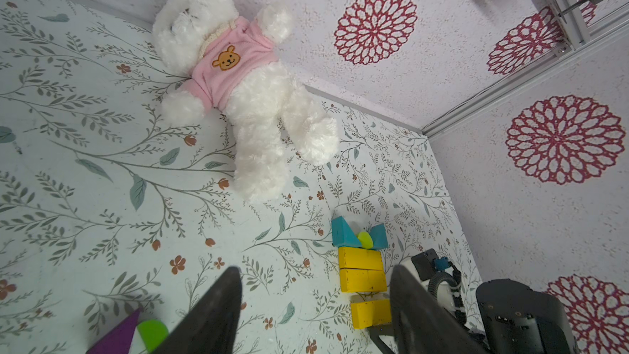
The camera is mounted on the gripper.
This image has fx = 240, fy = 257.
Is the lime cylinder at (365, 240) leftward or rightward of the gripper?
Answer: Right
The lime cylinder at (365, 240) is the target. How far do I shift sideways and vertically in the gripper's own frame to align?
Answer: 7.8 cm right, then 23.8 cm down
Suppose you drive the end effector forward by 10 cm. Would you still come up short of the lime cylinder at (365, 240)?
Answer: Yes
